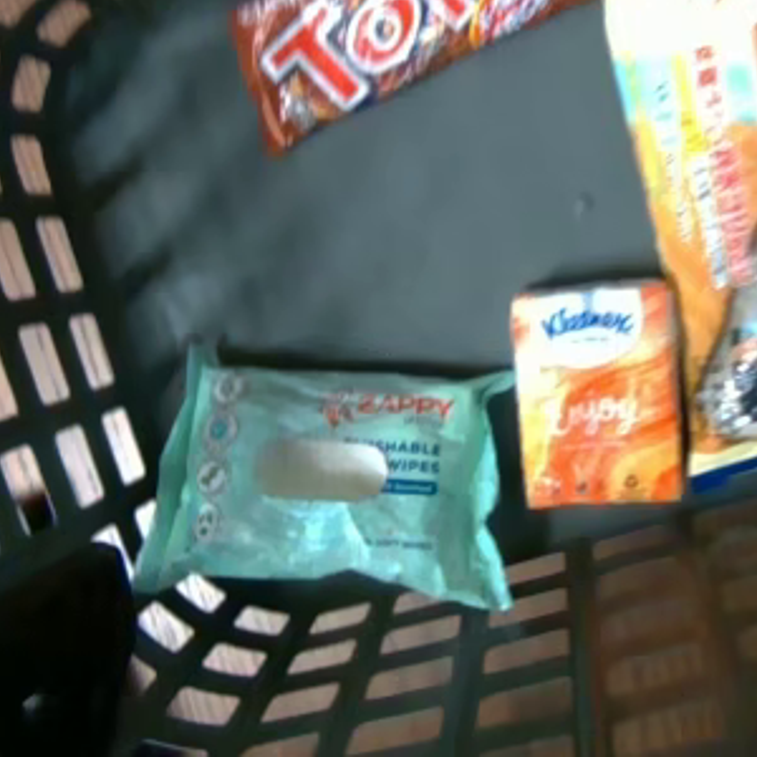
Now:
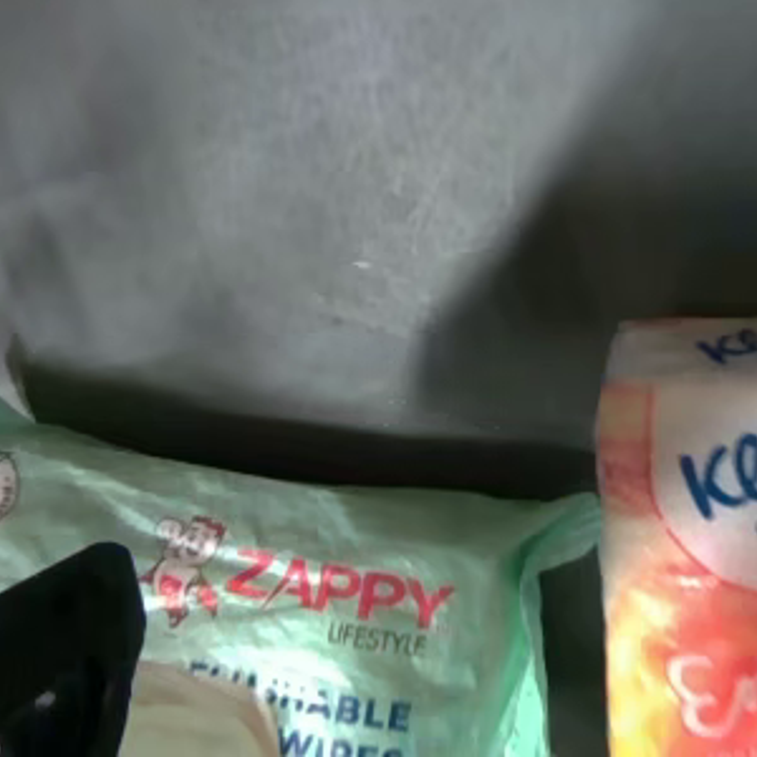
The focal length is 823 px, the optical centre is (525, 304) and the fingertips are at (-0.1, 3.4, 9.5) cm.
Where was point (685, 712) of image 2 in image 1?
[551, 425]
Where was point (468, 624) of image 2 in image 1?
[461, 416]
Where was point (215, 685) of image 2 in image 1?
[356, 445]
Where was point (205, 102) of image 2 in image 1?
[337, 222]
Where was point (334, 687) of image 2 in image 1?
[408, 440]
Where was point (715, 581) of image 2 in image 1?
[557, 365]
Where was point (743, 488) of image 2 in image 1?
[562, 327]
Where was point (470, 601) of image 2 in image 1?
[462, 406]
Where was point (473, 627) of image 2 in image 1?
[463, 417]
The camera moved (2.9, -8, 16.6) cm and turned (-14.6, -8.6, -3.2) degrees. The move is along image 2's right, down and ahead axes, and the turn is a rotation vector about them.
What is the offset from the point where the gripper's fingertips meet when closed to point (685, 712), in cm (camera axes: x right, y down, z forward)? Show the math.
Match in image 1: (551, 425)
Lens distortion: small
Corrected for the turn = (551, 425) rotated by (14.6, 8.6, 3.2) degrees = (675, 219)
Parallax in y = 219 - 712 = -493 px
Pixels from centre = 219 - 304 = -85 px
Depth = (focal length * move down - pixels from centre * move ahead) / parallax = (823 * (-8) - (-85) * 16.6) / (-493) = (-6584 - (-1411)) / (-493) = -5173 / (-493) = 10.5 cm
Right of the camera = (x - centre x) * depth / focal length = (685 - 525) * 10.5 / 823 = 2.0 cm
Down from the camera = (y - centre y) * depth / focal length = (712 - 304) * 10.5 / 823 = 5.2 cm
From the fingertips = (right, down, depth) - fingertips = (2.0, 5.2, 10.5) - (-0.1, 3.4, 9.5) = (2.1, 1.8, 1.0) cm
Between the fingers? no
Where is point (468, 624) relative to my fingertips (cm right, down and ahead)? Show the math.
Match in image 1: (461, 416)
Lens distortion: small
Corrected for the turn = (461, 416) rotated by (14.6, 8.6, 3.2) degrees = (585, 205)
Parallax in y = 205 - 624 = -419 px
Pixels from centre = 205 - 304 = -99 px
Depth = (focal length * move down - pixels from centre * move ahead) / parallax = (823 * (-8) - (-99) * 16.6) / (-419) = (-6584 - (-1643.4)) / (-419) = -4940.6 / (-419) = 11.8 cm
Right of the camera = (x - centre x) * depth / focal length = (468 - 525) * 11.8 / 823 = -0.8 cm
Down from the camera = (y - centre y) * depth / focal length = (624 - 304) * 11.8 / 823 = 4.6 cm
From the fingertips = (right, down, depth) - fingertips = (-0.8, 4.6, 11.8) - (-0.1, 3.4, 9.5) = (-0.7, 1.2, 2.3) cm
Between the fingers? no
